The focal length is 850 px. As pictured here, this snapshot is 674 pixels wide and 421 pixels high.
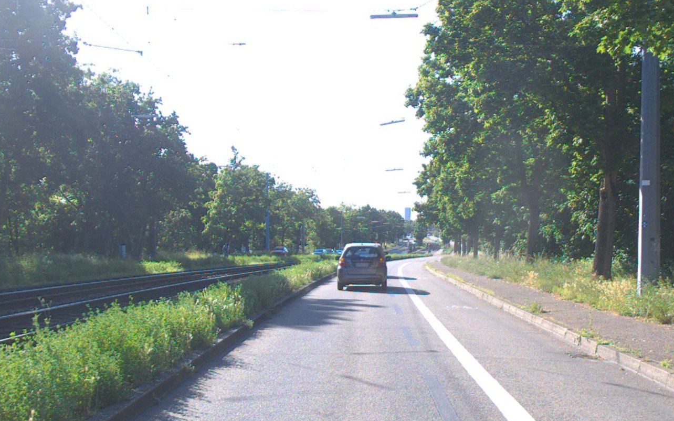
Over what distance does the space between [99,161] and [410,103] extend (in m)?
25.1

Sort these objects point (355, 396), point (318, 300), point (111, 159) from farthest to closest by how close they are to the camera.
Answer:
point (111, 159)
point (318, 300)
point (355, 396)

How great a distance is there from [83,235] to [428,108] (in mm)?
40512

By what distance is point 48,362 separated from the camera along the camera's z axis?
6500 millimetres

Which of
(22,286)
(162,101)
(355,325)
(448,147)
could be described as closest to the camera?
(355,325)

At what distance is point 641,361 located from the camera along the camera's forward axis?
10.6m

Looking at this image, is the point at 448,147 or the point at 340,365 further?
the point at 448,147

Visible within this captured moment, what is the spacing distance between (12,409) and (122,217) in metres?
51.9

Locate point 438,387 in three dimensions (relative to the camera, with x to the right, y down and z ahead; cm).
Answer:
(107, 179, 890)

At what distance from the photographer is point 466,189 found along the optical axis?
45.7m

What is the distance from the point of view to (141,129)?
58085mm

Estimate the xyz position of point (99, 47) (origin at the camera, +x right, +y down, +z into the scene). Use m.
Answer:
(-5.67, -3.72, 20.83)

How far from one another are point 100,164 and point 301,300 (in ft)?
114

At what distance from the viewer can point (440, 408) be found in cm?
777

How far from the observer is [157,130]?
58618mm

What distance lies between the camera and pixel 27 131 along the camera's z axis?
37.8 meters

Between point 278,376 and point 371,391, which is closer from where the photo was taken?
point 371,391

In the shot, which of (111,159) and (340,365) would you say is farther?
(111,159)

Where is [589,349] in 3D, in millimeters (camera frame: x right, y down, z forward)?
(3880, 2036, 12789)

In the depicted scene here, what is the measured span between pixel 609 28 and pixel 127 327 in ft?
25.7

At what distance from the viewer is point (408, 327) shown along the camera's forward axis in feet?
49.4

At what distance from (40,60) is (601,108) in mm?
25233

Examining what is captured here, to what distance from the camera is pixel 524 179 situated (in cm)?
3625
